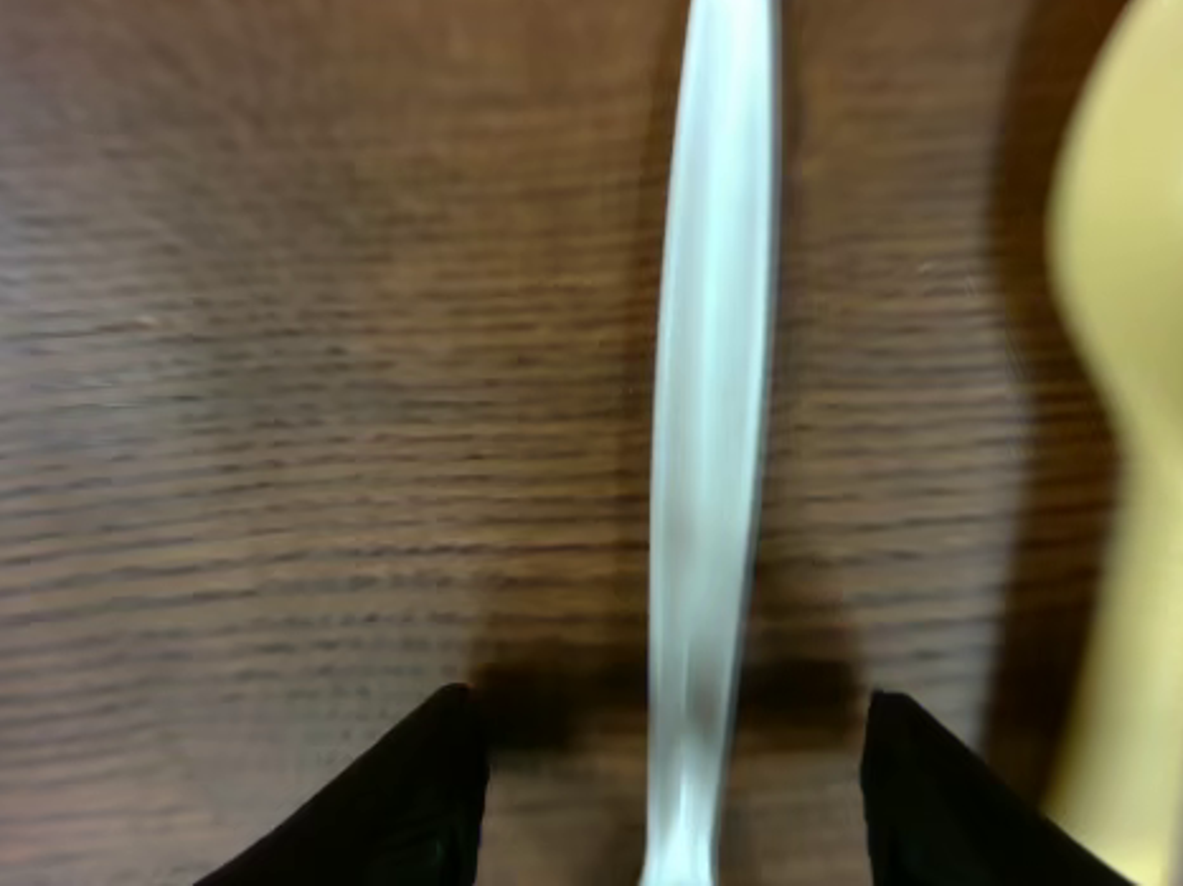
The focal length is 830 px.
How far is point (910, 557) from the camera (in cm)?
9.9
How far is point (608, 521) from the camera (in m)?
0.097
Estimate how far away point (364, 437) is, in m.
0.094
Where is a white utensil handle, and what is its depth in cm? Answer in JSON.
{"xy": [717, 303], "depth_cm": 9.0}
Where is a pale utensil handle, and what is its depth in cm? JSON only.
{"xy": [1133, 734], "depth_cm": 10.1}
